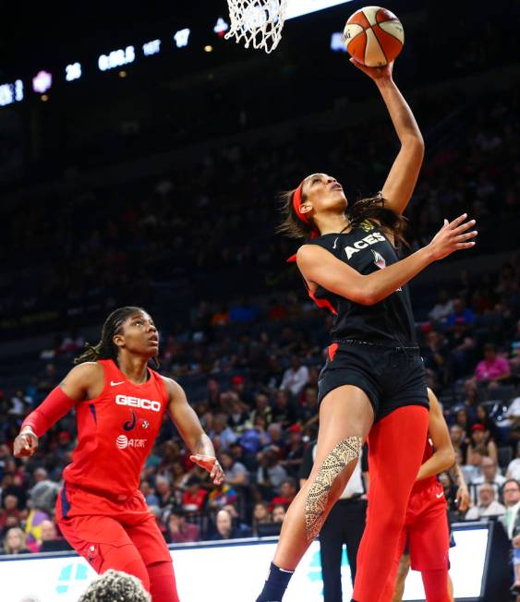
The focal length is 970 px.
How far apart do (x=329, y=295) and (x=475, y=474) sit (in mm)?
6988

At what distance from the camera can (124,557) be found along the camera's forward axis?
521cm

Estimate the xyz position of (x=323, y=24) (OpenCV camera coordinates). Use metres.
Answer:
(0.97, -4.19, 14.77)

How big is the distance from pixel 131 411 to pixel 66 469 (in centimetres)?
53

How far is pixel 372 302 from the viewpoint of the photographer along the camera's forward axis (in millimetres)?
4289

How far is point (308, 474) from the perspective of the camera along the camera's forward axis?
823 cm

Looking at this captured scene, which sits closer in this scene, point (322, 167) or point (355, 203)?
point (355, 203)

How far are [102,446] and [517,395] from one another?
26.6ft

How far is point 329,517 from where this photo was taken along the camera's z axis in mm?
7609

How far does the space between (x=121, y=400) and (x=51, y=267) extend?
20022 mm

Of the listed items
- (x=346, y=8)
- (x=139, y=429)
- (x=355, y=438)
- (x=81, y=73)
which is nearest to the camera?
(x=355, y=438)

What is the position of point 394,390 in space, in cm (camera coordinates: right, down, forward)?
(60, 40, 435)

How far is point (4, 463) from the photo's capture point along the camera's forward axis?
15.6 m

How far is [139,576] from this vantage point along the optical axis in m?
5.18

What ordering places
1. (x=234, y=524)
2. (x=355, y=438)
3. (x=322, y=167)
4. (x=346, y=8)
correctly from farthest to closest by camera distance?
(x=322, y=167), (x=346, y=8), (x=234, y=524), (x=355, y=438)

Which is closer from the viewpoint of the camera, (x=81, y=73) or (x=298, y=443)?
(x=298, y=443)

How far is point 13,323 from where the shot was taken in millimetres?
24062

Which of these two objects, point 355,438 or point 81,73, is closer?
point 355,438

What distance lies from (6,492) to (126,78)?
8.18 meters

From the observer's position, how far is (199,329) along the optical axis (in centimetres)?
1977

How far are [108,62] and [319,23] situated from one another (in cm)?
535

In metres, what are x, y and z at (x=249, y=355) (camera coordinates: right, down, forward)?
(-0.18, 0.98, 17.45)

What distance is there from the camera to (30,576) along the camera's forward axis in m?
8.96
